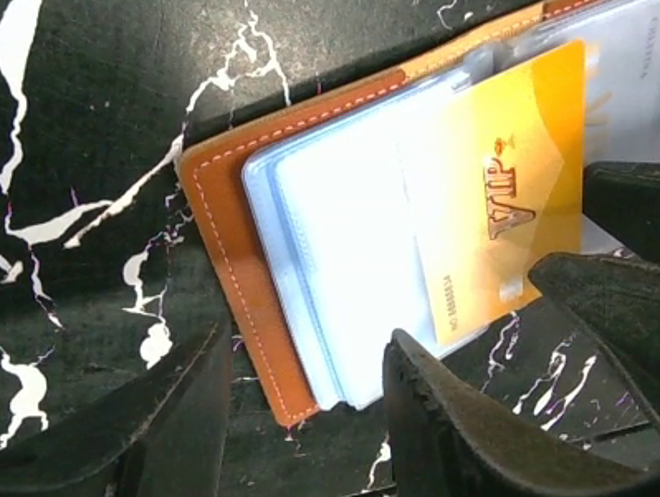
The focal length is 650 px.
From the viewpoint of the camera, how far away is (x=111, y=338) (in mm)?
166

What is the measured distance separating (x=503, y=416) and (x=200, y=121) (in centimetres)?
9.1

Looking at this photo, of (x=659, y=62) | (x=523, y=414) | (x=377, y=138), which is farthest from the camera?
(x=523, y=414)

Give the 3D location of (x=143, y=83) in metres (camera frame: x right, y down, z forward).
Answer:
(-0.039, -0.034, 0.134)

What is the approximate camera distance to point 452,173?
169mm

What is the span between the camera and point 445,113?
158 millimetres

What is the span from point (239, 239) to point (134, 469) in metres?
0.093

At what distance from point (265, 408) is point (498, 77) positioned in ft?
0.399

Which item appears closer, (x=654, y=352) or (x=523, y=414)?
(x=654, y=352)

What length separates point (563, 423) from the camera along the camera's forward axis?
0.306m

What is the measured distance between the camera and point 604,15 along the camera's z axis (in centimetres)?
17.0

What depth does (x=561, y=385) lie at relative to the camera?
284 millimetres

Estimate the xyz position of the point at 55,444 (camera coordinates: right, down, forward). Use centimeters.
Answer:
(-3.3, 2.4, 7.6)

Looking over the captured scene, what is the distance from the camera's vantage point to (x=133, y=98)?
0.135 meters

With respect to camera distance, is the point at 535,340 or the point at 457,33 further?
the point at 535,340

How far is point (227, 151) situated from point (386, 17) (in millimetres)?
48

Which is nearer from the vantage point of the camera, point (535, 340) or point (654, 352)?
point (654, 352)

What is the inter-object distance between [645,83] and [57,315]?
0.173 m

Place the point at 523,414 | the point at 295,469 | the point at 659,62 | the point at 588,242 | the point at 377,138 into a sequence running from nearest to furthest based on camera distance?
the point at 377,138
the point at 659,62
the point at 588,242
the point at 295,469
the point at 523,414

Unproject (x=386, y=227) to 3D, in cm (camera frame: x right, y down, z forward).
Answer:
(1.4, -0.5, 16.9)

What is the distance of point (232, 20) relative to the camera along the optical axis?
135mm

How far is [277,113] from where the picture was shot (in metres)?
0.148

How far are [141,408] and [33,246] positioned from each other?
69 millimetres
